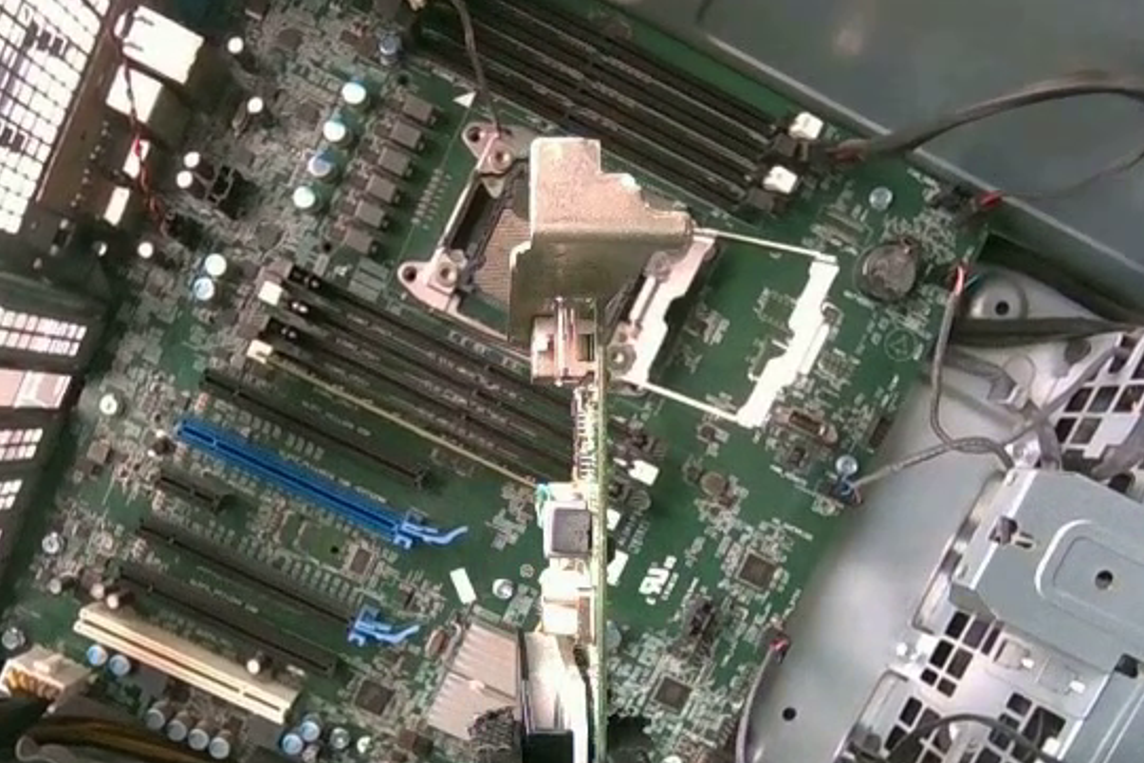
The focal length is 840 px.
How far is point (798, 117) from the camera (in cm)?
29.2
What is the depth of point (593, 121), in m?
0.306
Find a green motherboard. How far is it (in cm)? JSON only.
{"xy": [307, 351], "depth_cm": 31.0}
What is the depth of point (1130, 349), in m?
0.309
